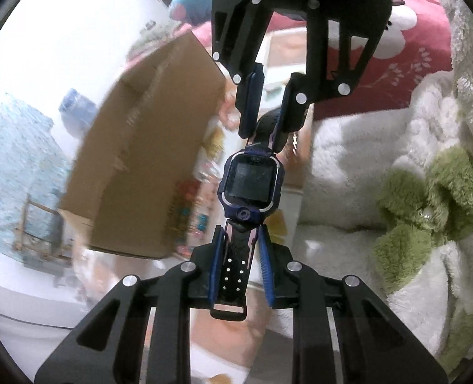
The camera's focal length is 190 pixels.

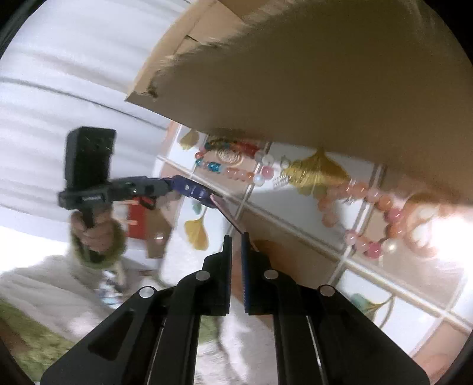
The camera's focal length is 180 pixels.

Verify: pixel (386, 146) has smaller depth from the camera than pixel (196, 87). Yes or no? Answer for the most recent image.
yes
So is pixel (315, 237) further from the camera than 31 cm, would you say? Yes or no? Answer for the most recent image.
no
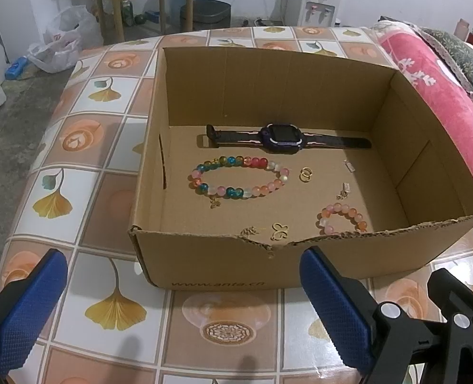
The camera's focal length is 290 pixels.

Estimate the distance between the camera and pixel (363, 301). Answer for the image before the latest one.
approx. 8.8 cm
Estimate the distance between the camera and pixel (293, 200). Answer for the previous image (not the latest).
approx. 14.5 cm
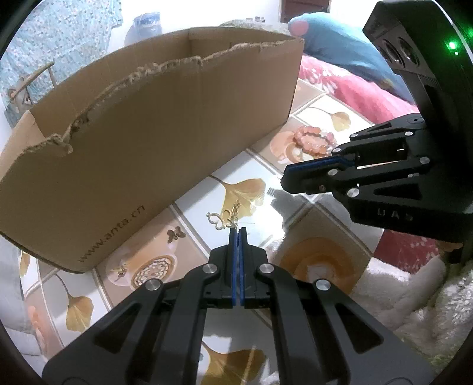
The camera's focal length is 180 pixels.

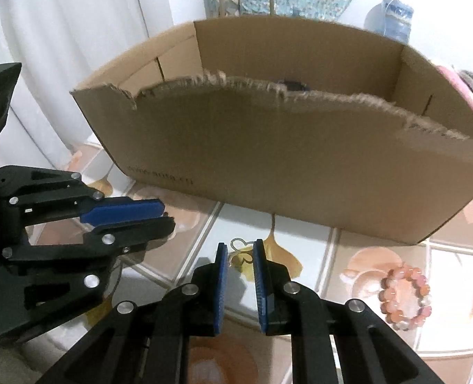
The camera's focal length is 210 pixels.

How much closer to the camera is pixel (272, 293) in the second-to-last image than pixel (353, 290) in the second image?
3.1 cm
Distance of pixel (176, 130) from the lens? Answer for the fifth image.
approx. 11.8 cm
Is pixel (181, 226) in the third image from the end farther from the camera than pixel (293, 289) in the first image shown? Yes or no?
yes
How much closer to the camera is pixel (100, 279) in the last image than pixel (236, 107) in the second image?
4.5 cm
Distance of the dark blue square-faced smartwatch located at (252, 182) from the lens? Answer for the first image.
approx. 12.4 cm
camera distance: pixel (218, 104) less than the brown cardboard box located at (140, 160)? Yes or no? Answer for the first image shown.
no
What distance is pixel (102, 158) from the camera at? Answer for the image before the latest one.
approx. 7.4 cm
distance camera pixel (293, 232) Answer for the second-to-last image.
approx. 13.7 cm
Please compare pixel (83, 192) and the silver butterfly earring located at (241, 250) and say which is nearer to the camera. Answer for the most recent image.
pixel (83, 192)
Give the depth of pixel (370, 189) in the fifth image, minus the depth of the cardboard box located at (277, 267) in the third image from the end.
-9.6 cm
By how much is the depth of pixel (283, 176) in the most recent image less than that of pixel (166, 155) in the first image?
11.1 cm
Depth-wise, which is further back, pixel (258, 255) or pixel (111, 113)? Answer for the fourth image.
pixel (258, 255)
